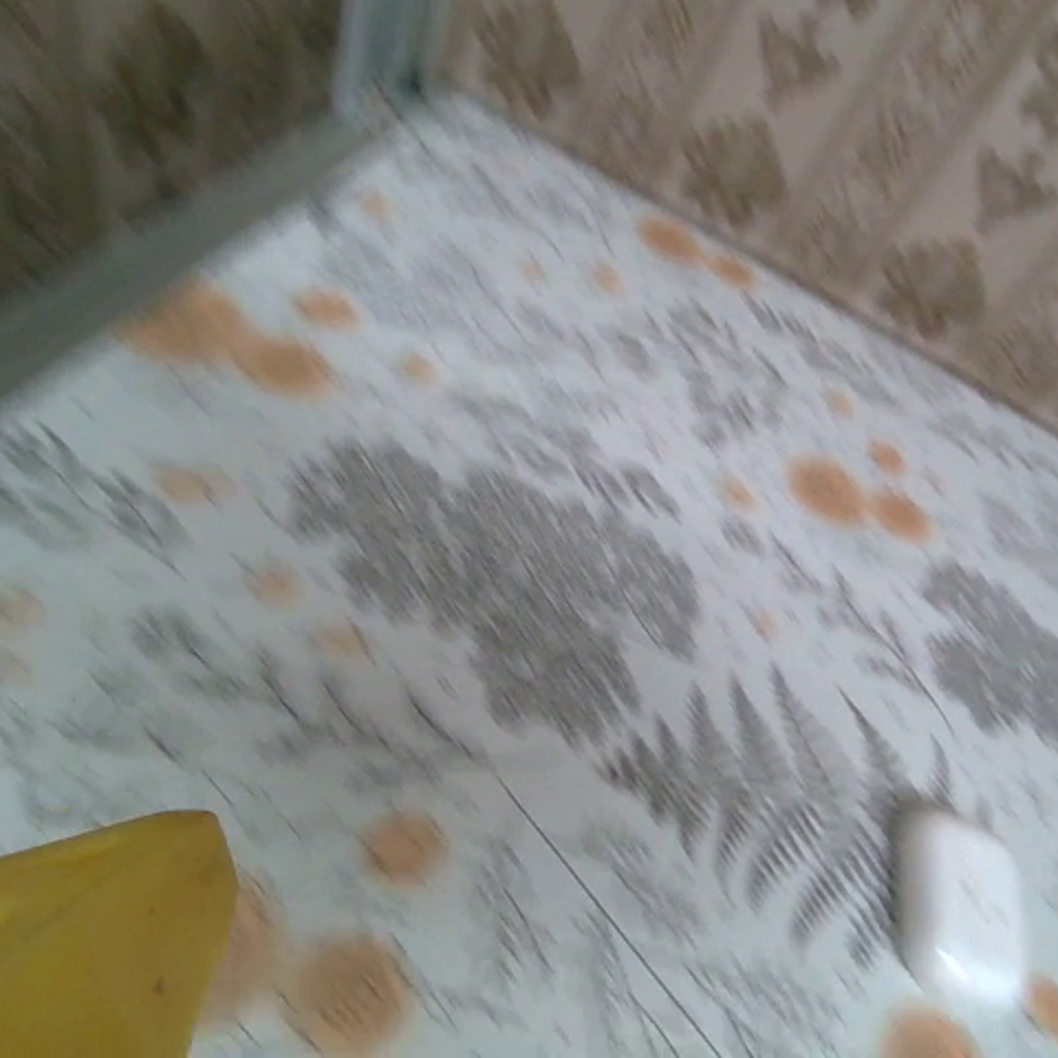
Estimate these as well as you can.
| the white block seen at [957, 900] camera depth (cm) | 27.6 |
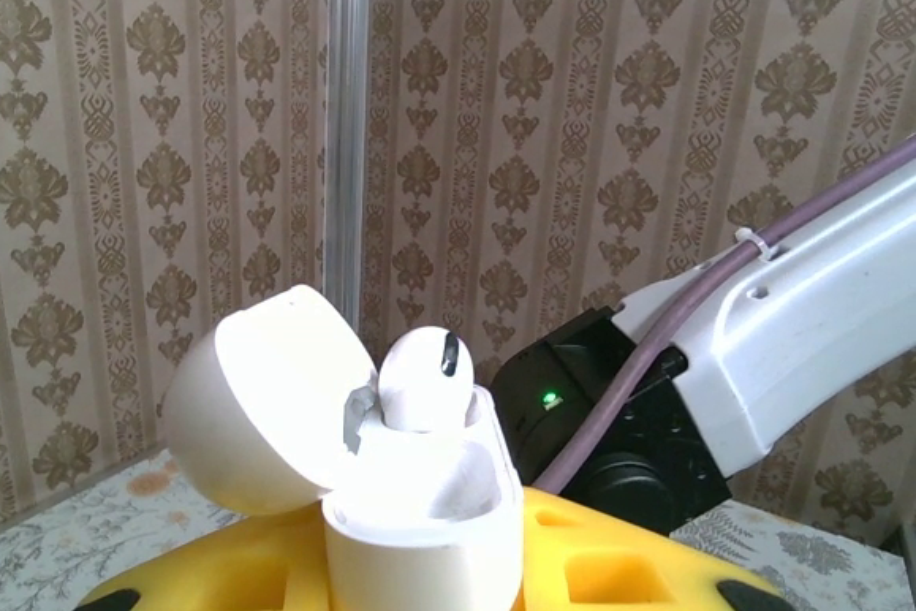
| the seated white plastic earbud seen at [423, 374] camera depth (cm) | 8.0 |
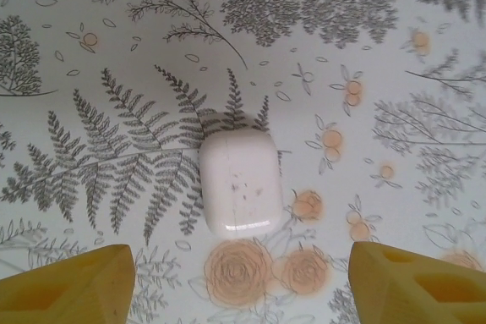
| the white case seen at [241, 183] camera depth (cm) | 17.6 |
